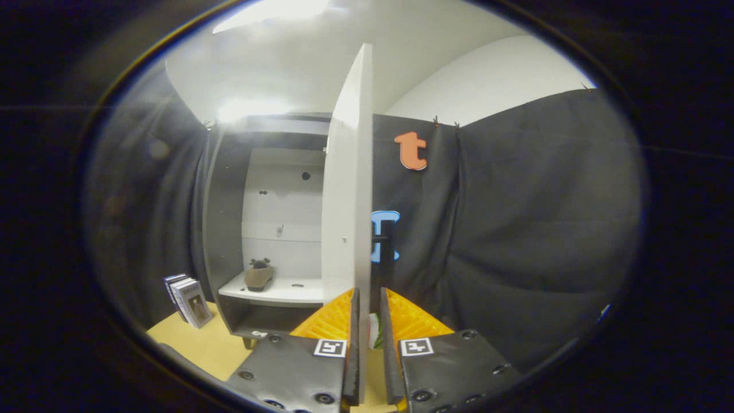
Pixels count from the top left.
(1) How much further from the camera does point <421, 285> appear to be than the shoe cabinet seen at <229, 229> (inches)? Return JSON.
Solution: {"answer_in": 17.8}
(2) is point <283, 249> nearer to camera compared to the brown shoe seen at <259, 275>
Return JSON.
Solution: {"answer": false}
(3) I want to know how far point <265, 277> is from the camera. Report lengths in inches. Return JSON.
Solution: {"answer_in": 18.7}
